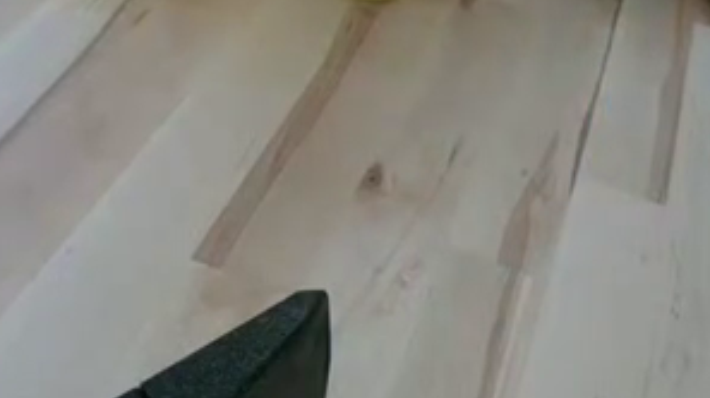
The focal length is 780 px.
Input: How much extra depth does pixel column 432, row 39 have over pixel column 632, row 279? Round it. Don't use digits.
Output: eight centimetres
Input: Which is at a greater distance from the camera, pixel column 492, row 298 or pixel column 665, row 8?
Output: pixel column 665, row 8
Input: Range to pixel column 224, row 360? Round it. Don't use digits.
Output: eight centimetres
